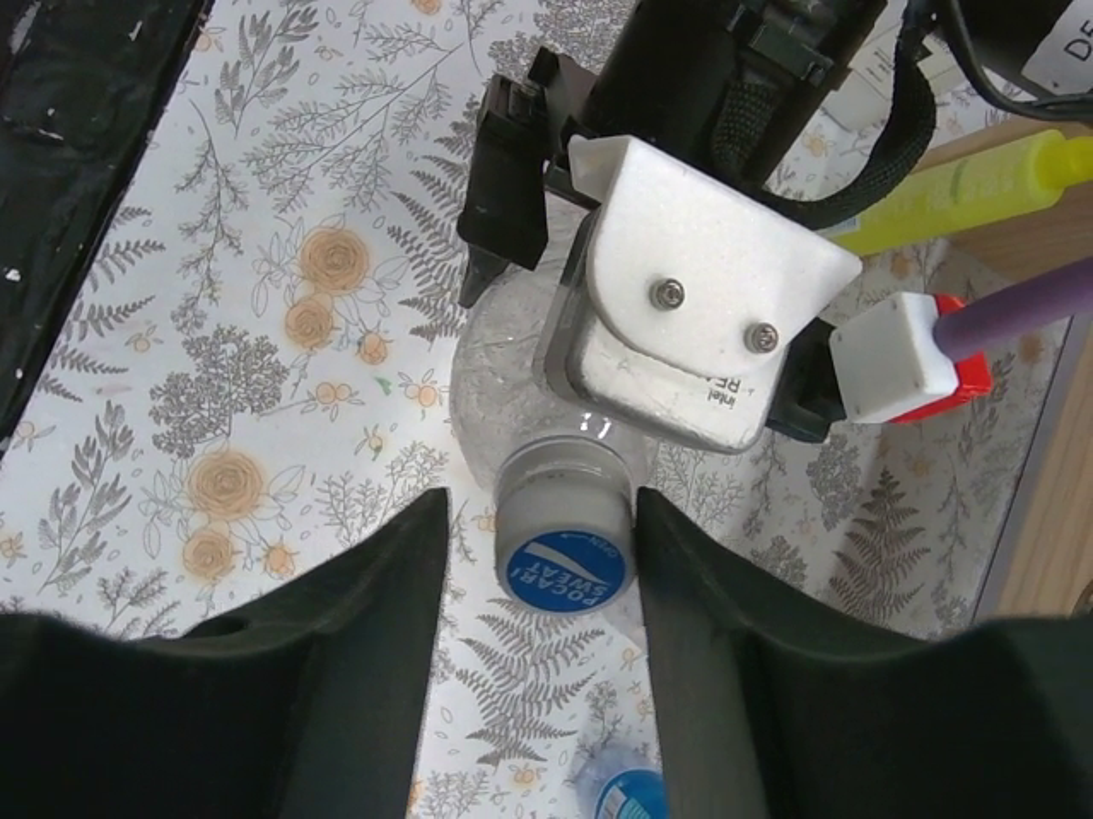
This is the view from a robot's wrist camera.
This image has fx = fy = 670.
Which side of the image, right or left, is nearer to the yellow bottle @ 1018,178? right
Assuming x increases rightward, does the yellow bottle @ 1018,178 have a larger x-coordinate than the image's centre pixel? yes
